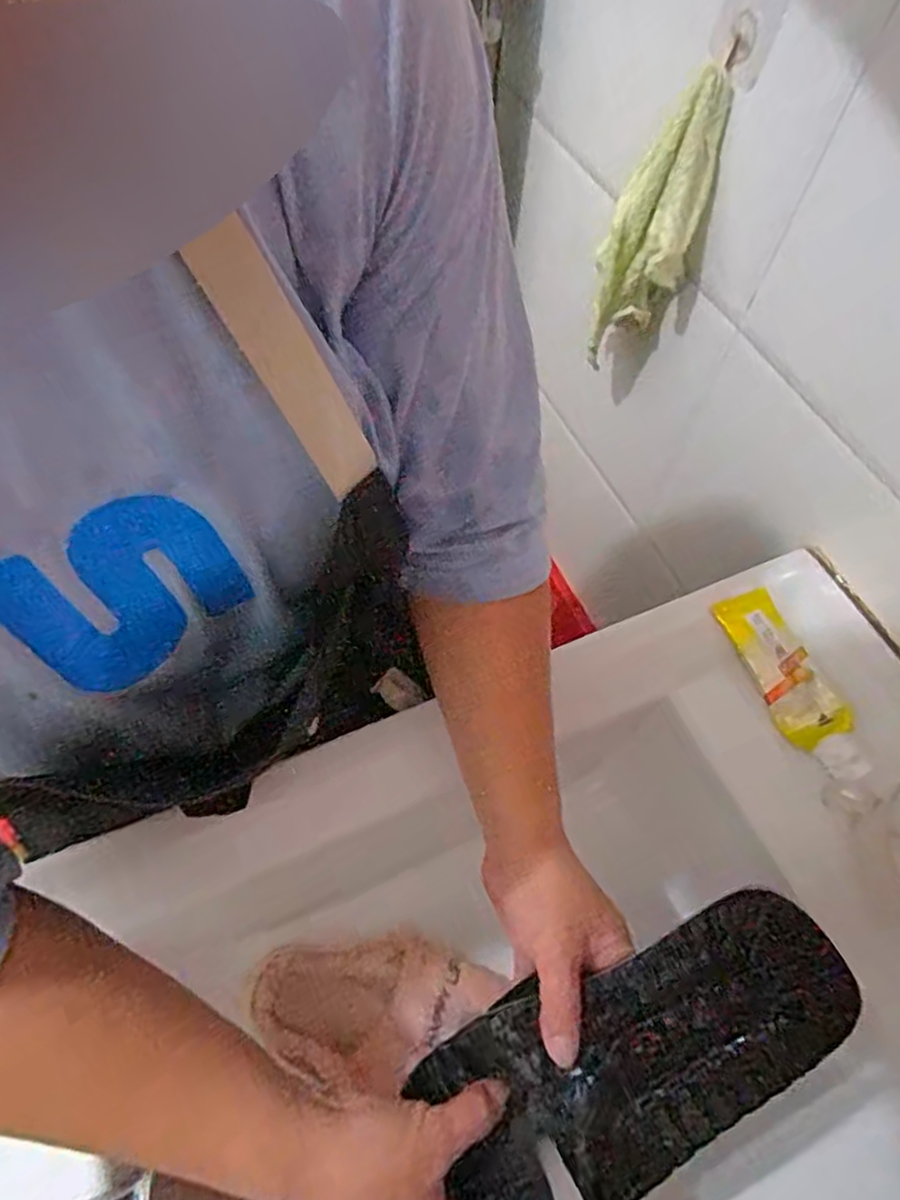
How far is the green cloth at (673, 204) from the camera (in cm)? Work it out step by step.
Edge pixels: (715, 60), (594, 369)
Physical size: about 28.7 cm
Apparent size = sqrt((715 - 594)^2 + (369 - 60)^2) = 332 px
Focal length: about 660 px
Depth = focal length * physical size / apparent size = 660 * 28.7 / 332 = 57.1 cm
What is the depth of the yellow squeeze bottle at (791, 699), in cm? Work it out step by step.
Edge pixels: (727, 599), (859, 781)
Physical size: about 17.5 cm
Apparent size = sqrt((859 - 727)^2 + (781 - 599)^2) = 225 px
Depth = focal length * physical size / apparent size = 660 * 17.5 / 225 = 51.3 cm
